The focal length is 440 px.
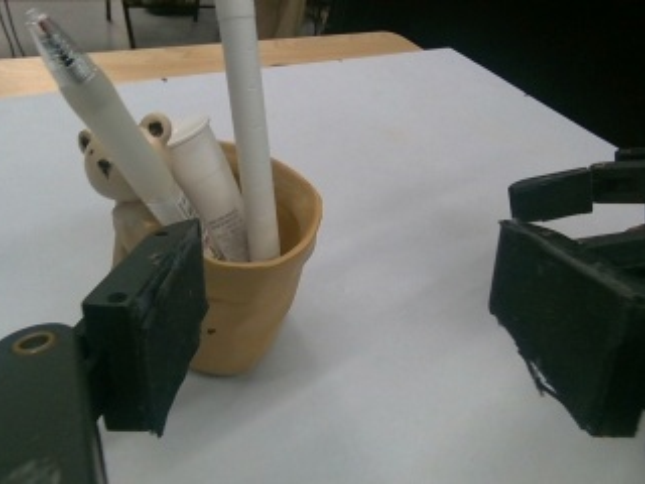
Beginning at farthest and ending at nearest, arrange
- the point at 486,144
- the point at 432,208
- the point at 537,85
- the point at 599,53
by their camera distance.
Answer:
1. the point at 537,85
2. the point at 599,53
3. the point at 486,144
4. the point at 432,208

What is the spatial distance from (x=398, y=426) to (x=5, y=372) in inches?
6.82

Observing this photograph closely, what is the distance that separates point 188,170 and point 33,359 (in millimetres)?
109

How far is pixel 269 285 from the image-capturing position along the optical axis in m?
0.155

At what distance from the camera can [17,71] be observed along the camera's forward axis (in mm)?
363

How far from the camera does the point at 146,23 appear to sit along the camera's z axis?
1.976 metres

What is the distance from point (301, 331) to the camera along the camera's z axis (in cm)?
22.3

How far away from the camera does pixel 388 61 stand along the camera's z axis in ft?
1.658

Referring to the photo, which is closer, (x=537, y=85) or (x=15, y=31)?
(x=537, y=85)

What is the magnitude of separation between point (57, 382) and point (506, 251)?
0.293 feet

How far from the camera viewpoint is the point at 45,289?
0.205 metres

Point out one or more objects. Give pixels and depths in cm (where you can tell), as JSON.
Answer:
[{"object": "upright pen", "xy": [248, 122], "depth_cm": 15.5}, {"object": "short white tube", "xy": [208, 192], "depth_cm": 16.9}, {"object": "clear-capped pen", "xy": [105, 122]}]

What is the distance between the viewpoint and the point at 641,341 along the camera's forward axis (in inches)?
2.68

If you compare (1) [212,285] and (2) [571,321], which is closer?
(2) [571,321]

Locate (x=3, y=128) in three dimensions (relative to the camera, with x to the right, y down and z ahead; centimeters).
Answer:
(-21.2, -7.6, 27.9)

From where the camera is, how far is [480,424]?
8.26 inches

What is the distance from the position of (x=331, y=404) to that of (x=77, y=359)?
153mm

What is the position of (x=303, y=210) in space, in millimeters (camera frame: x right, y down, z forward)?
(-8, -13, 183)
